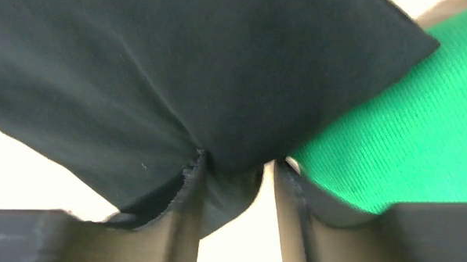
Relative to the gripper, how far over to the left or right is the green cloth seen at (x=421, y=142)? Give it in inches. Answer in a sentence.
Seen from the wrist camera, the green cloth seen at (x=421, y=142) is offset from the fingertips by 2.6 in to the right.
How far is the black cloth seen at (x=151, y=48) beyond where the jaws currently end, along the gripper axis? Give it in inches. Answer in a sentence.
The forward distance from the fingertips along the tool axis to the black cloth seen at (x=151, y=48) is 1.1 in.
how much to nudge the hand left or right for the black cloth seen at (x=151, y=48)
Give it in inches. Answer in a sentence.
To be in line with the black cloth seen at (x=151, y=48), the fingertips should slide 1.5 in to the left.
Give me the range from the camera to the green cloth seen at (x=421, y=142). Give it in inches. Answer in a sentence.
In this image, the depth of the green cloth seen at (x=421, y=142) is roughly 4.3 in.
